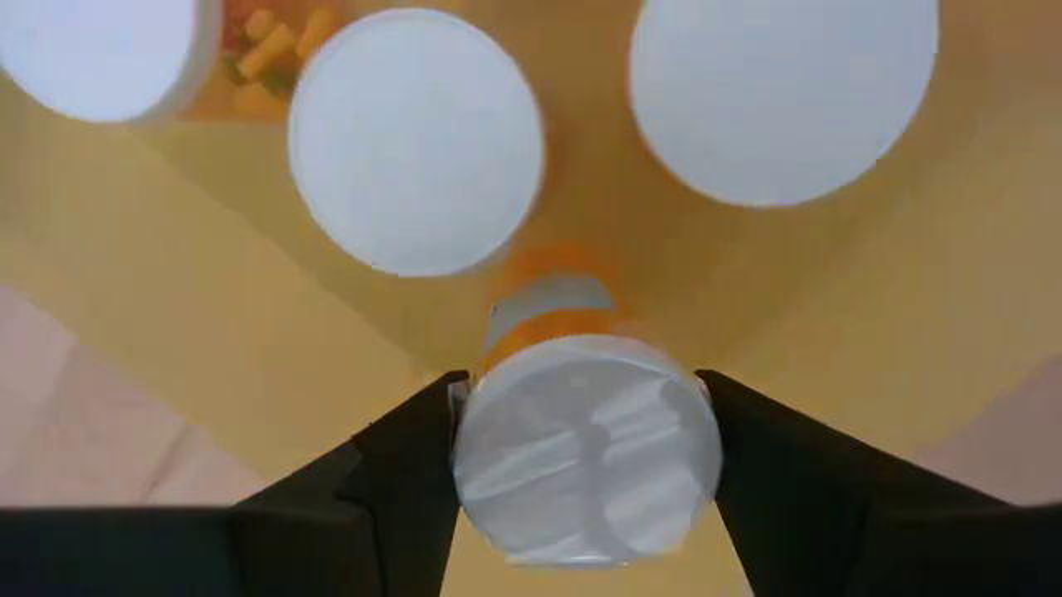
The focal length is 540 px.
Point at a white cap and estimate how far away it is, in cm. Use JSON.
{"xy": [418, 146], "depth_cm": 9.0}
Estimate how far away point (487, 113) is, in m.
0.088
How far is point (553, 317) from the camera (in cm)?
9.7
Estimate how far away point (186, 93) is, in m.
0.098
